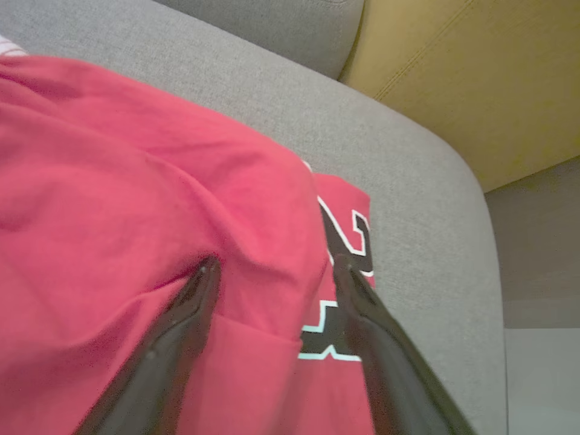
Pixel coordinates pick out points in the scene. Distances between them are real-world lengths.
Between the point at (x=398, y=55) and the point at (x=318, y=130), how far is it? about 19.8 centimetres
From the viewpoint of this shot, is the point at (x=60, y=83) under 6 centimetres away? no
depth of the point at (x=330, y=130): about 25.5 centimetres
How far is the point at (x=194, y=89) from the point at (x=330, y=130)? about 11.2 centimetres
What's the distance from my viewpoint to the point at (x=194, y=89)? about 20.3 centimetres
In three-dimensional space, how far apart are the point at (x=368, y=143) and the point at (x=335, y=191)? about 10.1 centimetres
